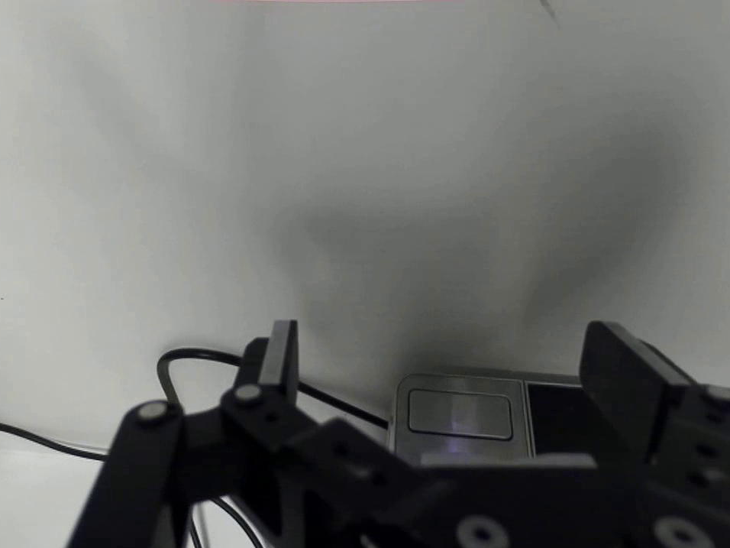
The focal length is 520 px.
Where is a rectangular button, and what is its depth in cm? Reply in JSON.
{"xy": [450, 413], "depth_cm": 31.0}
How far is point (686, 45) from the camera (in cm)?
16.1
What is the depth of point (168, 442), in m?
0.099
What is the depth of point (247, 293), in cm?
30.1
